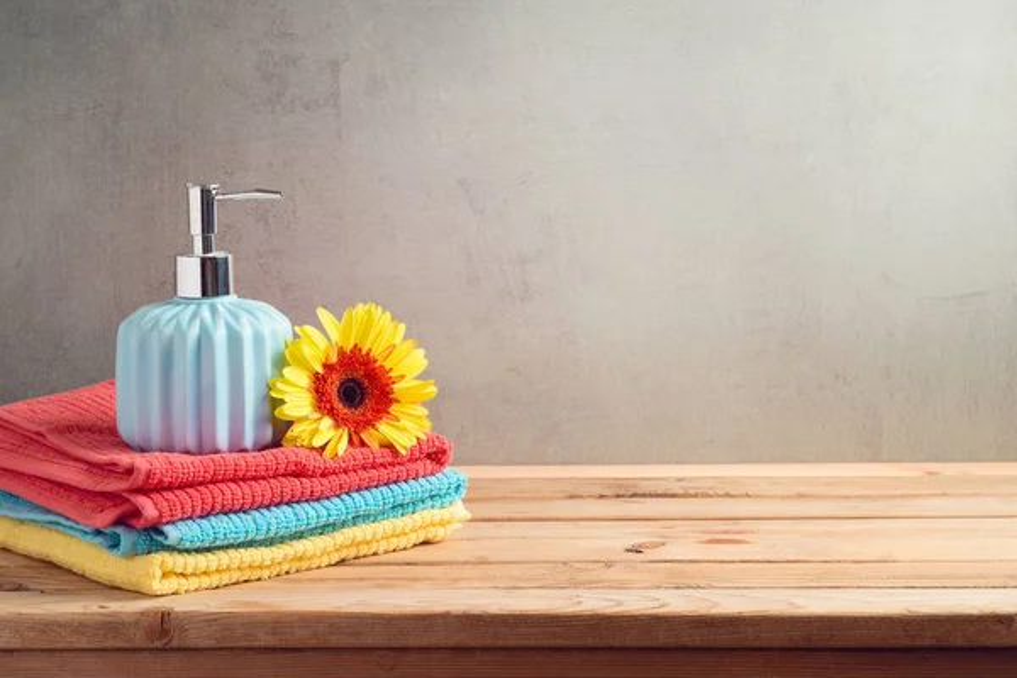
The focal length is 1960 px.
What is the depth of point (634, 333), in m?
1.42
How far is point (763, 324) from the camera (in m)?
1.42
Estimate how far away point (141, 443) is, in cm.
115.4
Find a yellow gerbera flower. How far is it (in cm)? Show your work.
Pixel: (353, 383)
Endpoints: (272, 392), (433, 380)
Size in the image = sqrt((433 - 272)^2 + (392 - 380)^2) = 161 px
Actual size: about 9.8 cm
Depth = focal length * actual size / size in the image = 1960 * 9.8 / 161 = 119.3 cm
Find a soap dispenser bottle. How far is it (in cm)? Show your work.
Pixel: (200, 351)
Endpoints: (187, 450), (221, 192)
Size in the image = sqrt((221 - 187)^2 + (450 - 192)^2) = 260 px
Actual size: about 15.3 cm
Depth = focal length * actual size / size in the image = 1960 * 15.3 / 260 = 115.3 cm
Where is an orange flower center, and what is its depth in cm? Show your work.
Pixel: (355, 390)
Endpoints: (336, 358), (375, 424)
Size in the image = sqrt((375 - 336)^2 + (424 - 358)^2) = 77 px
Actual size: about 4.7 cm
Depth = focal length * actual size / size in the image = 1960 * 4.7 / 77 = 119.6 cm
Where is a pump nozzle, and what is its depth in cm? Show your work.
Pixel: (204, 251)
Endpoints: (194, 297), (217, 185)
Size in the image = sqrt((217 - 194)^2 + (297 - 185)^2) = 114 px
Actual size: about 6.9 cm
Depth = focal length * actual size / size in the image = 1960 * 6.9 / 114 = 118.6 cm
